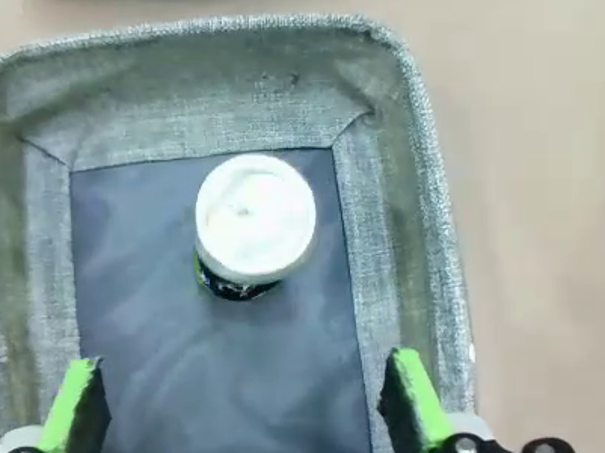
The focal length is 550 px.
Tell me which of the surface at (133,361) and the surface at (494,174) is more distant from the lens.
(A) the surface at (133,361)
(B) the surface at (494,174)
Answer: (B)
Find the distance between the surface at (379,67) and the camera.
(A) 0.131 m
(B) 0.277 m
(C) 0.190 m
Answer: (B)
Guess how far the surface at (290,412) is from the lens.
(A) 0.297 m
(B) 0.198 m
Answer: (A)
I'm checking: the surface at (518,252) further than 0.1 m from the camera?
(A) Yes
(B) No
Answer: (A)
Compute the depth of the surface at (494,47) in camera coordinates.
(A) 0.176 m
(B) 0.368 m
(C) 0.772 m
(D) 1.619 m
Answer: (B)
Roughly how far is the surface at (290,412) from the surface at (494,174) in the actual scene?
(A) 0.102 m
(B) 0.200 m
Answer: (B)
From where this photo was taken, how far away is the surface at (115,195)?
(A) 0.304 m
(B) 0.567 m
(C) 0.088 m
(D) 0.163 m
Answer: (A)
